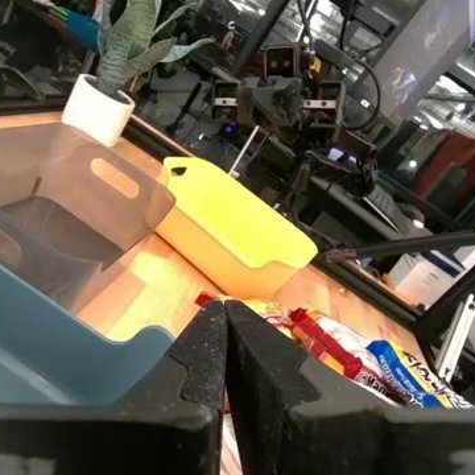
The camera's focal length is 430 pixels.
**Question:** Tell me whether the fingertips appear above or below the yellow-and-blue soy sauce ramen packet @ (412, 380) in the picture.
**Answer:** above

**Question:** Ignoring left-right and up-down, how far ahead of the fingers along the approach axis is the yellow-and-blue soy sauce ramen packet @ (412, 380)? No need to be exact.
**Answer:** 19 cm

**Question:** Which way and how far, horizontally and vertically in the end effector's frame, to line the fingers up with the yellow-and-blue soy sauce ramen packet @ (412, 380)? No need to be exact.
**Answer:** right by 18 cm; down by 17 cm

